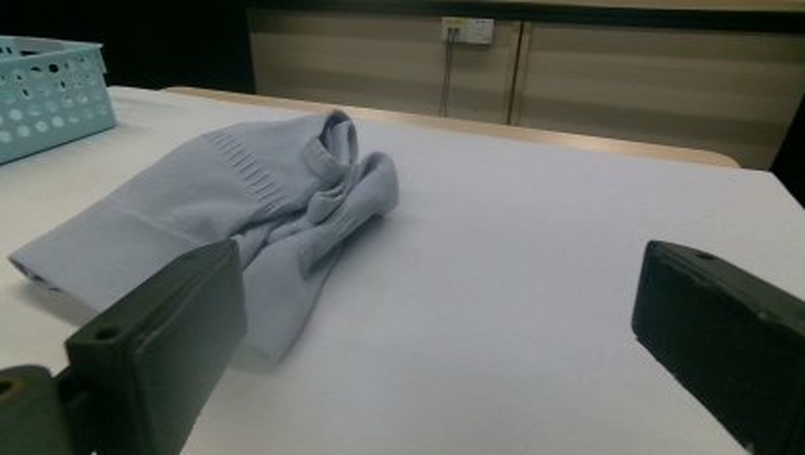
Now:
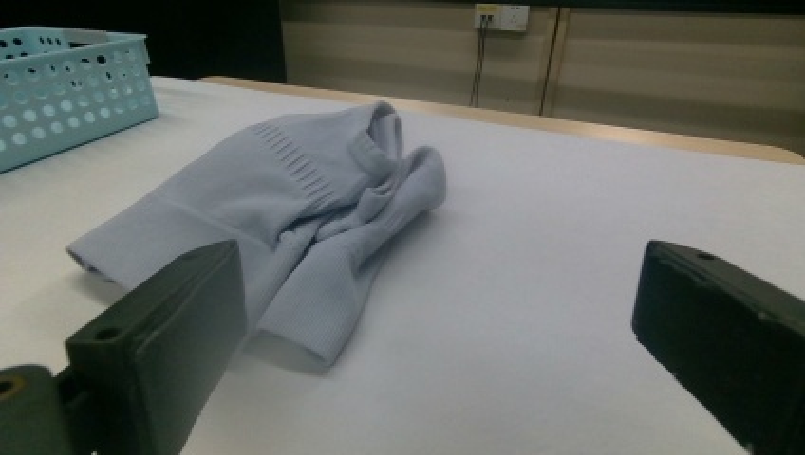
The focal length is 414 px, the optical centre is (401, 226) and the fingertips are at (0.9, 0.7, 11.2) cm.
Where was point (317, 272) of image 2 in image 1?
[266, 274]
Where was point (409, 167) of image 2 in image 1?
[362, 172]
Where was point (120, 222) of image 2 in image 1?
[67, 230]
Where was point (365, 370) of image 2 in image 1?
[311, 367]
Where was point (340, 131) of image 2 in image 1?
[294, 138]
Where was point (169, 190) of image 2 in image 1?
[120, 197]
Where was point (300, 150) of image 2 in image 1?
[253, 156]
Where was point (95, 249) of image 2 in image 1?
[40, 257]
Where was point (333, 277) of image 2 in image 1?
[282, 278]
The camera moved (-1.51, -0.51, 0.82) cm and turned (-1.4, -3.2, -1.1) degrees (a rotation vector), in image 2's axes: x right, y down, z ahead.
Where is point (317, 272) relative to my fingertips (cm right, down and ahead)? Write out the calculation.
In image 1: (266, 274)
Lens distortion: small
Without the rotation = (266, 274) rotated by (1.4, 3.2, 1.1) degrees = (291, 261)
Disparity in x = 291 - 317 = -26 px
Pixels from centre = 291 - 401 = -110 px
Depth = (focal length * move right - pixels from centre * move ahead) / disparity = (414 * (-1.51) - (-110) * 0.82) / (-26) = (-625.14 - (-90.2)) / (-26) = -534.94 / (-26) = 20.6 cm
Right of the camera = (x - centre x) * depth / focal length = (317 - 401) * 20.6 / 414 = -4.2 cm
Down from the camera = (y - centre y) * depth / focal length = (272 - 226) * 20.6 / 414 = 2.3 cm
Offset = (right, down, depth) - fingertips = (-4.2, 2.3, 20.6) - (0.9, 0.7, 11.2) = (-5.1, 1.6, 9.4) cm
Would closing now pinch that exact spot? no
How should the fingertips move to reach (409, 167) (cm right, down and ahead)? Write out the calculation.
In image 1: (362, 172)
Lens distortion: small
Without the rotation = (362, 172) rotated by (1.4, 3.2, 1.1) degrees = (386, 161)
Disparity in x = 386 - 409 = -23 px
Pixels from centre = 386 - 401 = -15 px
Depth = (focal length * move right - pixels from centre * move ahead) / disparity = (414 * (-1.51) - (-15) * 0.82) / (-23) = (-625.14 - (-12.3)) / (-23) = -612.84 / (-23) = 26.6 cm
Right of the camera = (x - centre x) * depth / focal length = (409 - 401) * 26.6 / 414 = 0.5 cm
Down from the camera = (y - centre y) * depth / focal length = (167 - 226) * 26.6 / 414 = -3.8 cm
Offset = (right, down, depth) - fingertips = (0.5, -3.8, 26.6) - (0.9, 0.7, 11.2) = (-0.4, -4.5, 15.4) cm
Would closing now pinch that exact spot? no
